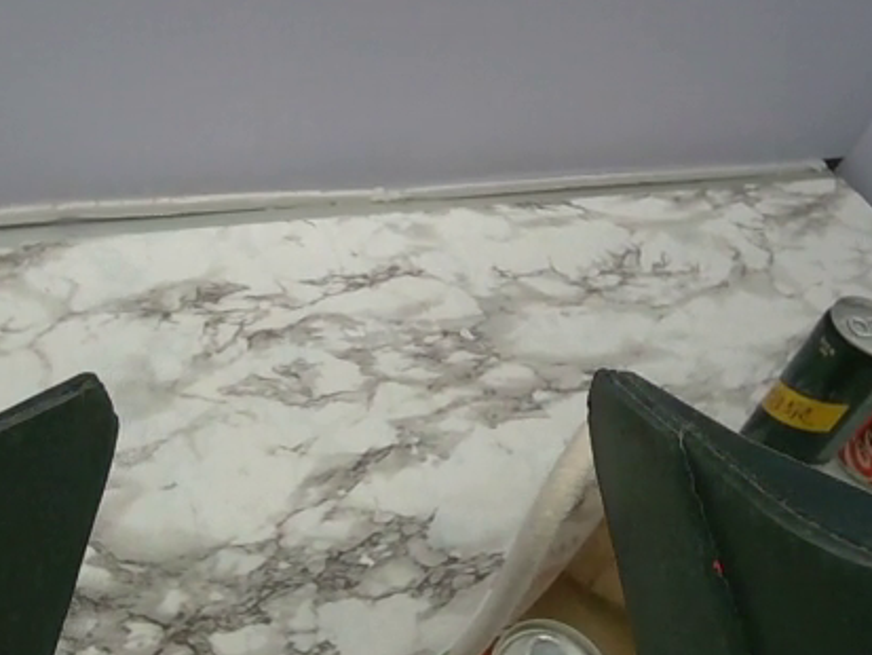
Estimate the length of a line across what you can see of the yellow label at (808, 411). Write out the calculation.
Physical size ≈ 4.6 cm
Endpoints: (764, 397), (836, 421)
Apparent size = √((836 - 764)² + (421 - 397)²) = 76 px
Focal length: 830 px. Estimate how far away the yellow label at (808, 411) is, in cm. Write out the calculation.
Distance = focal length × physical size / apparent size = 830 × 4.6 / 76 = 50.2 cm
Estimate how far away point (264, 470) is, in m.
0.522
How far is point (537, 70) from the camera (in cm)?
71.4
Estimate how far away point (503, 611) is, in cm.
27.3
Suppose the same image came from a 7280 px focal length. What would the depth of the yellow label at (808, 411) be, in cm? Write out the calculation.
Distance = focal length × physical size / apparent size = 7280 × 4.6 / 76 = 440.6 cm
